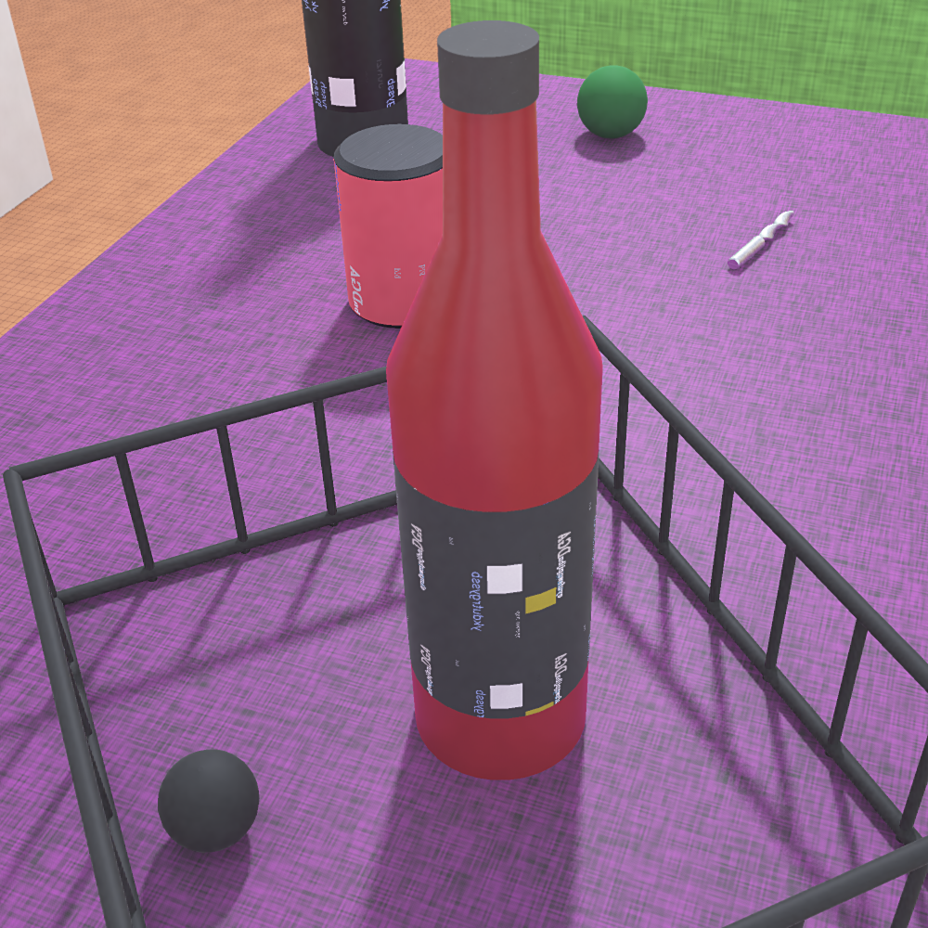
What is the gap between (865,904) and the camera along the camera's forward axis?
1.550ft

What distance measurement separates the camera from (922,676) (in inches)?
17.58

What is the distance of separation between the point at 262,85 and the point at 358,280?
2462mm

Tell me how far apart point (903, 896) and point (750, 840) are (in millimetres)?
92

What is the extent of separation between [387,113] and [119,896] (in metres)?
0.724

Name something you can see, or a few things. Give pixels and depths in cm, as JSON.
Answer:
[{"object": "bottle", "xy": [496, 438], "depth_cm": 40.8}, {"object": "ball", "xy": [208, 801], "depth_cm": 47.6}]

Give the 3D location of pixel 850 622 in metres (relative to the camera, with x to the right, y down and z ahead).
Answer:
(0.183, 0.075, 0.586)

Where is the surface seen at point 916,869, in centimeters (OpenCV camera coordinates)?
(14.3, 12.8, 39.1)

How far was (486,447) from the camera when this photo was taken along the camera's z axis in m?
0.410

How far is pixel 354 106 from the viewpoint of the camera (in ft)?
3.173

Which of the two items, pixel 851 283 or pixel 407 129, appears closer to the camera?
pixel 407 129

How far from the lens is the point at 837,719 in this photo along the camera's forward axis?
1.677 ft

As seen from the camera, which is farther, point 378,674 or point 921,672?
point 378,674

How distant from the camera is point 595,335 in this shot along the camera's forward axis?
62.6cm

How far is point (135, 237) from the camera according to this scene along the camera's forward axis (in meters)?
0.906

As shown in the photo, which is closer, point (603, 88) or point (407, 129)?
point (407, 129)

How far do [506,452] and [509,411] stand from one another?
1.5 cm

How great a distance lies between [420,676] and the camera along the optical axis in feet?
1.668
